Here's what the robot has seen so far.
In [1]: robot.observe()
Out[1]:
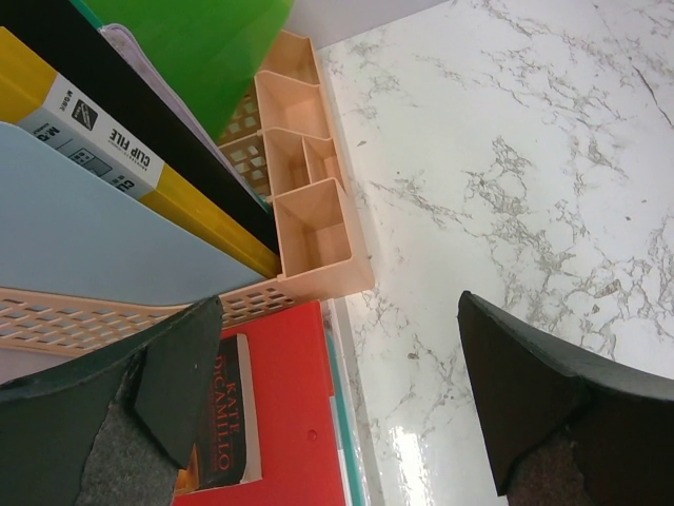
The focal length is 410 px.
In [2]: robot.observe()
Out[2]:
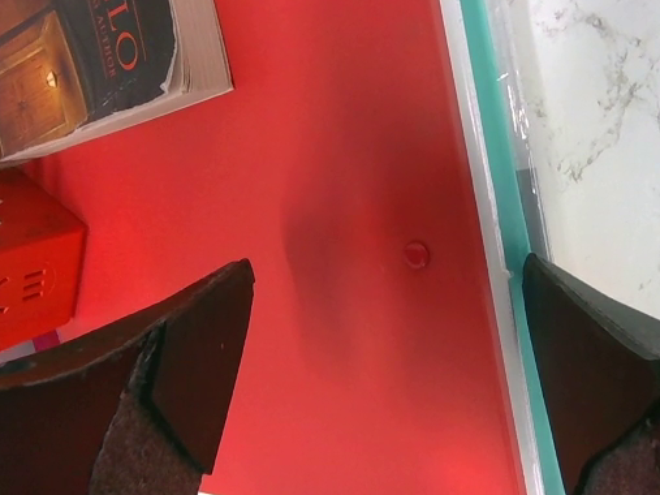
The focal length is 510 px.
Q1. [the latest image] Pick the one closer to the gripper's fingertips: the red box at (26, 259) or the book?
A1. book

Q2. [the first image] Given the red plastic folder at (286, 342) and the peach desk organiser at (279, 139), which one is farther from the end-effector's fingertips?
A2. peach desk organiser

